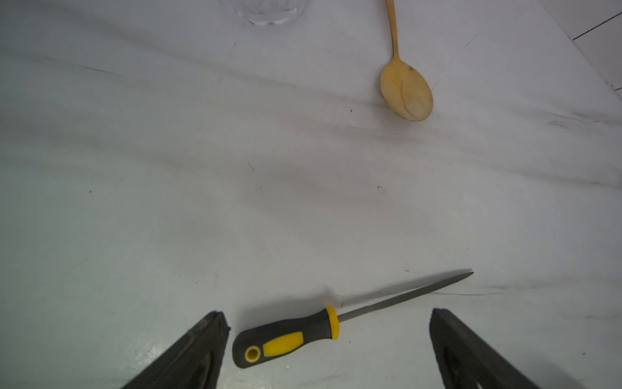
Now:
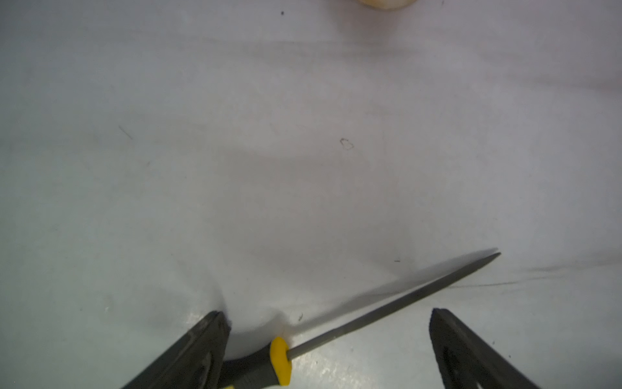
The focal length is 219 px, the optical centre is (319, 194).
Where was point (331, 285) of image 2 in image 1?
[363, 279]
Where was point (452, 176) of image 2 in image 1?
[441, 216]
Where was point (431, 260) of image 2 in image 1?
[428, 271]
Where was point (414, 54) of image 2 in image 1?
[422, 142]
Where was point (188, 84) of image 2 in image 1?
[296, 142]
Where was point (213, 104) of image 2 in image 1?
[308, 155]
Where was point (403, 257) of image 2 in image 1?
[410, 266]
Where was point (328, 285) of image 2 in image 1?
[361, 279]
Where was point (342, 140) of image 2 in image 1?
[378, 185]
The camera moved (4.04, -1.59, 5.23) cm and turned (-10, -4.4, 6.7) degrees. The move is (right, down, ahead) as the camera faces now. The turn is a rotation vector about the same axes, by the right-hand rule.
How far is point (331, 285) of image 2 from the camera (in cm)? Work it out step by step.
In image 1: (363, 279)
Lens distortion: small, but non-square pixels can throw off triangulation
Depth ≈ 9.9 cm
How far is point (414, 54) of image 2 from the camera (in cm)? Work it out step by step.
In image 1: (422, 142)
Lens distortion: small, but non-square pixels can throw off triangulation
Depth ≈ 9.3 cm
